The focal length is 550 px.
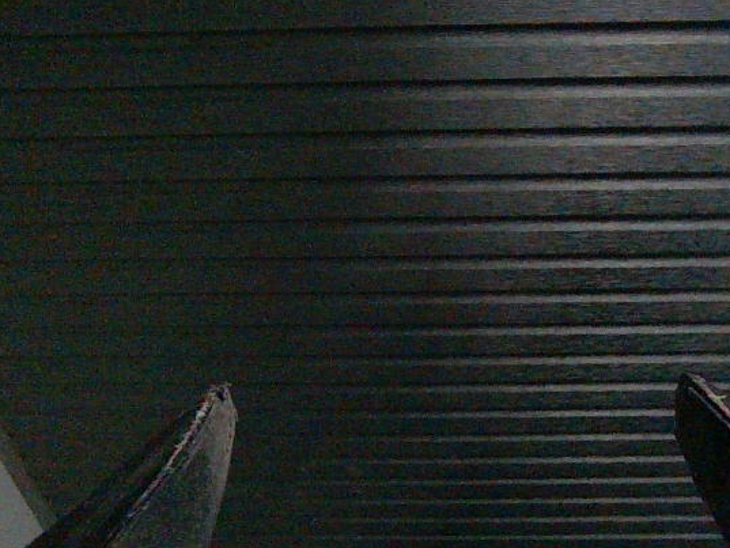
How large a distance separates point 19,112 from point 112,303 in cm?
11.0

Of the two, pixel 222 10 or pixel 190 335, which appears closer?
pixel 222 10

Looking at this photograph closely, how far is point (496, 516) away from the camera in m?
0.40

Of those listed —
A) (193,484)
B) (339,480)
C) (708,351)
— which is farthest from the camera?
(339,480)

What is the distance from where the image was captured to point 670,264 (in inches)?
11.13

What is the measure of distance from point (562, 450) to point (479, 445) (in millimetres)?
56

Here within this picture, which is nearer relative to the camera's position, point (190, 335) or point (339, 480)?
point (190, 335)

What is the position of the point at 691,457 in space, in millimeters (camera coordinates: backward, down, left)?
(-90, 32, -57)

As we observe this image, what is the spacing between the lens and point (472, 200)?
27.0cm

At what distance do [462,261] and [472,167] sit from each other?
0.05 metres

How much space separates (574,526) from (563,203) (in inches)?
10.59

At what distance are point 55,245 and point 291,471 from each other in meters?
0.21

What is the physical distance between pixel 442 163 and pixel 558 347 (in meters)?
0.14

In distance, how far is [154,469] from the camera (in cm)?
7.9

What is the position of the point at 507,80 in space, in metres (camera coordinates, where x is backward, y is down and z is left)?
(-0.245, -0.089, -0.066)

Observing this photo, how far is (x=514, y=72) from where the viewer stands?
240 mm

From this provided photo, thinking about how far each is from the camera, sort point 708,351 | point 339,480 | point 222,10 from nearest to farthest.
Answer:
point 222,10 → point 708,351 → point 339,480

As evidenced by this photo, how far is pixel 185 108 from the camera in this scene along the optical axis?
0.26 meters

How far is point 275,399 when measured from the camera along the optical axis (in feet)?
1.14

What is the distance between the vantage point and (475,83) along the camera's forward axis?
24.6cm

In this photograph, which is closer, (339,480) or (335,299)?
(335,299)

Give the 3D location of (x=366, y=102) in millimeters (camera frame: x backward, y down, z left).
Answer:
(-250, -79, -1)

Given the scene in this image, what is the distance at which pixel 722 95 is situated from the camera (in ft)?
0.78
